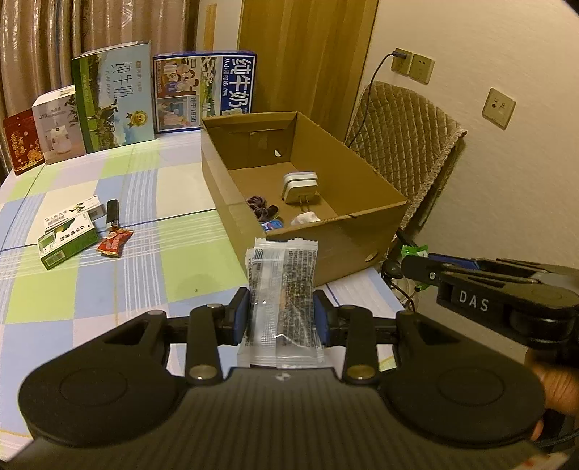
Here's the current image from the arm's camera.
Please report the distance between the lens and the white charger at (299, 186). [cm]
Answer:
It's roughly 47.5 cm from the lens.
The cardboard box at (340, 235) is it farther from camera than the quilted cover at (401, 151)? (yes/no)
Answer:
no
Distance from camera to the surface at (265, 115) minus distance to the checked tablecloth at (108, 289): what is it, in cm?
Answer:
19.2 cm more distance.
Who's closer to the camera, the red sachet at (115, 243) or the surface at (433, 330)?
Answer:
I'd say the surface at (433, 330).
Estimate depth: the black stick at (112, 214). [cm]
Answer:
I'd estimate 42.3 cm.
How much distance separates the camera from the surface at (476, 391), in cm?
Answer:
I'd say 4.3 cm.
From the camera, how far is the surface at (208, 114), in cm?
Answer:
Approximately 69.7 cm.
